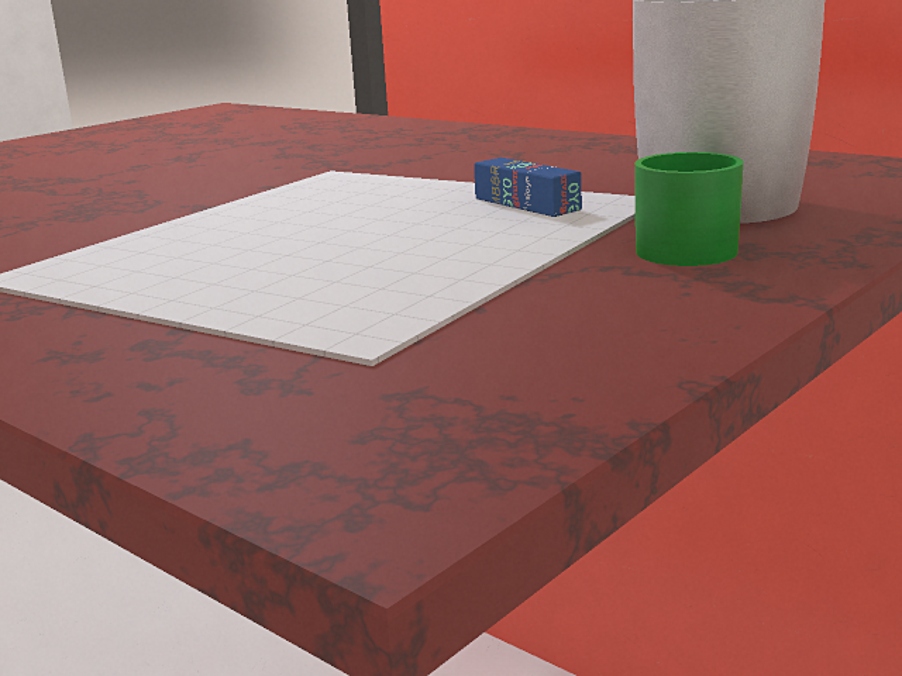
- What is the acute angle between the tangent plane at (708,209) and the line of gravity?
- 1°
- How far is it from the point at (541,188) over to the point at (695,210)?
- 0.125 meters
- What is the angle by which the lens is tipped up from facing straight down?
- 70°
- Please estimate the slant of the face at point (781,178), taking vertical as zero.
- 6°
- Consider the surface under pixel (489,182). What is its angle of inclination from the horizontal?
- 90°
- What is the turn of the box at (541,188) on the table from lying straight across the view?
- 52°
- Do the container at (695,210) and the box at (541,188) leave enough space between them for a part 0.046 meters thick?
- Yes
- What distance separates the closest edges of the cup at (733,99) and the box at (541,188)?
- 0.033 meters
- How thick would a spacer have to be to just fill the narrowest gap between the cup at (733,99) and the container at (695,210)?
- 0.016 meters
